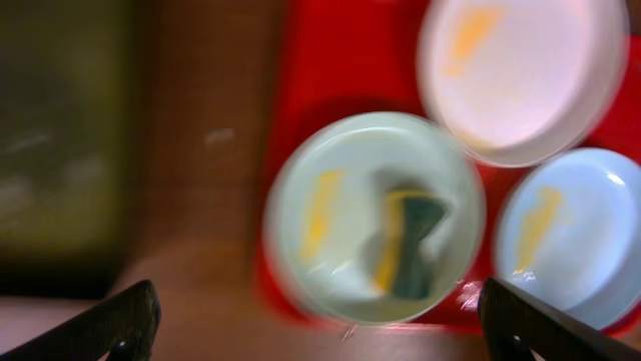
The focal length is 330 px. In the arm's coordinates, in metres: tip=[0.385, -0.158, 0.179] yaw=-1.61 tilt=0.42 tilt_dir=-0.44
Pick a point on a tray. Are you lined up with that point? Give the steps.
Tray: pixel (348, 66)
Spot straight below the gripper: (282, 204)
Offset right in the image ~ 0.056 m
Offset up in the image ~ 0.120 m
Image right, in the arm's axes = (cos(yaw), sin(yaw)) = (cos(-1.61), sin(-1.61)) = (-0.039, -0.999)
Image up, in the arm's axes = (-sin(yaw), cos(yaw)) = (0.999, -0.039)
Move = offset right * image right + offset up * image up = 0.056 * (-0.039, -0.999) + 0.120 * (0.999, -0.039) = (0.118, -0.061) m
Goal = tip + move = (0.385, -0.158) + (0.118, -0.061) = (0.503, -0.219) m
Length of the move = sqrt(0.118**2 + (-0.061)**2) = 0.133 m
Lined up (within 0.02 m)? 0.133 >= 0.02, so no
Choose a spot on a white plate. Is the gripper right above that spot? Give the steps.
White plate: pixel (579, 275)
Spot straight below the gripper: (282, 204)
Offset right in the image ~ 0.316 m
Offset up in the image ~ -0.082 m
Image right, in the arm's axes = (cos(yaw), sin(yaw)) = (cos(-1.61), sin(-1.61)) = (-0.039, -0.999)
Image up, in the arm's axes = (-sin(yaw), cos(yaw)) = (0.999, -0.039)
Move = offset right * image right + offset up * image up = 0.316 * (-0.039, -0.999) + (-0.082) * (0.999, -0.039) = (-0.094, -0.312) m
Goal = tip + move = (0.385, -0.158) + (-0.094, -0.312) = (0.291, -0.470) m
Length of the move = sqrt((-0.094)**2 + (-0.312)**2) = 0.326 m
Lined up (within 0.02 m)? 0.326 >= 0.02, so no
